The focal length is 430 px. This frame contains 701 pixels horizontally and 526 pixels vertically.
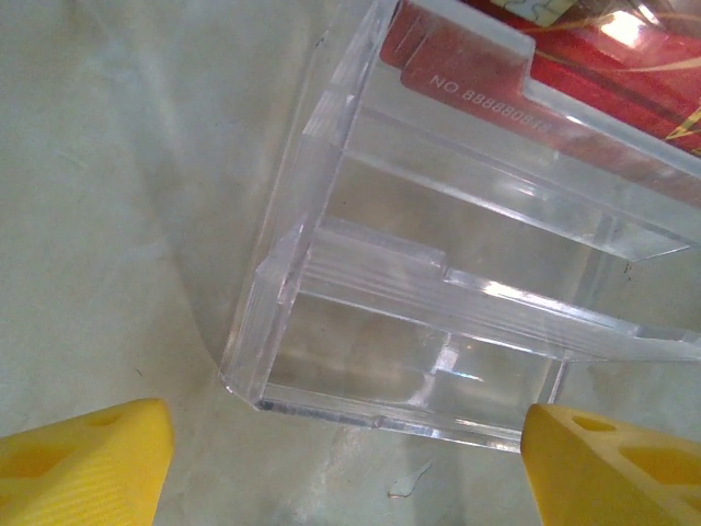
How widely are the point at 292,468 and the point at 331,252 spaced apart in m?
0.078

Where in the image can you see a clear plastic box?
(438, 318)

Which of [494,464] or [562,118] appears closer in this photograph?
[562,118]

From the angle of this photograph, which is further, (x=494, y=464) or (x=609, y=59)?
(x=494, y=464)

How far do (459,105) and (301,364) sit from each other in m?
0.078

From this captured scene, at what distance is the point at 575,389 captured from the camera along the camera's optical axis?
0.145 meters

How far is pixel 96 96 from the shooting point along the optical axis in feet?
0.327

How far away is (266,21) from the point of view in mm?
106

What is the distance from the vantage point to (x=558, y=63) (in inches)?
2.65

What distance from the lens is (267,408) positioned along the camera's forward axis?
0.075m

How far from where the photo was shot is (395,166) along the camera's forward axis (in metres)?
0.117

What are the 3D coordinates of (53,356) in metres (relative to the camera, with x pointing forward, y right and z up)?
(0.106, -0.072, -0.022)

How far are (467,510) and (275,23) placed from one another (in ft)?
0.516

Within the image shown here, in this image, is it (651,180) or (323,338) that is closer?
(651,180)

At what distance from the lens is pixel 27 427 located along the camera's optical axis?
0.351 ft

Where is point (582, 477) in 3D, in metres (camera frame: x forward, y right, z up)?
(0.073, 0.041, -0.036)

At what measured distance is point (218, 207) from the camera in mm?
110

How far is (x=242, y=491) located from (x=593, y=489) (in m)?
0.092
